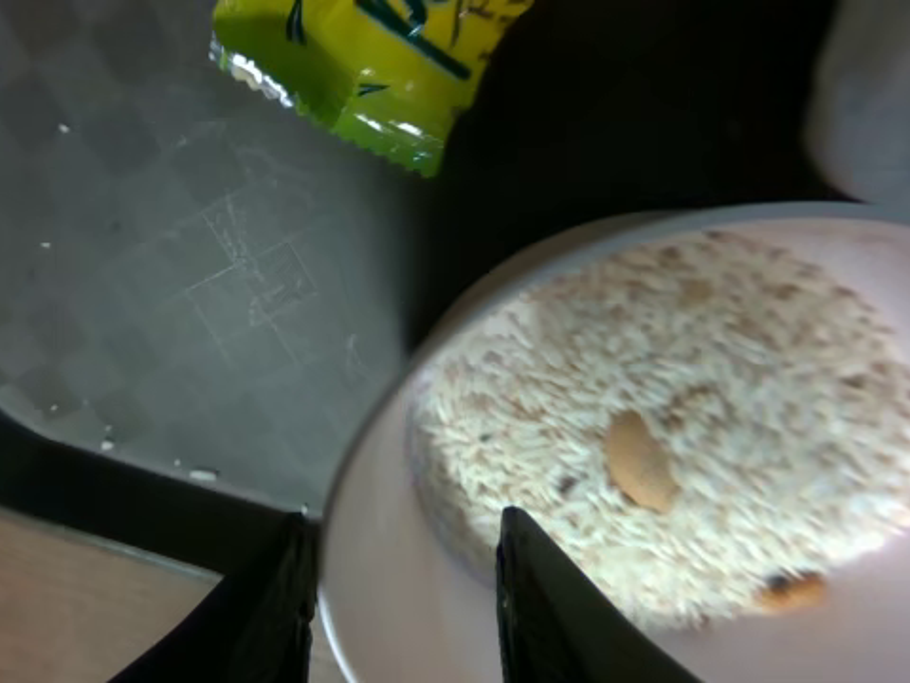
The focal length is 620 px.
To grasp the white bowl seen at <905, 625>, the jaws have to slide right.
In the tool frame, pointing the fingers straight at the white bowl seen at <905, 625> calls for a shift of 0.101 metres to the right and 0.030 metres down.
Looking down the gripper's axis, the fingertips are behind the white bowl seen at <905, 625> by 0.015 metres.
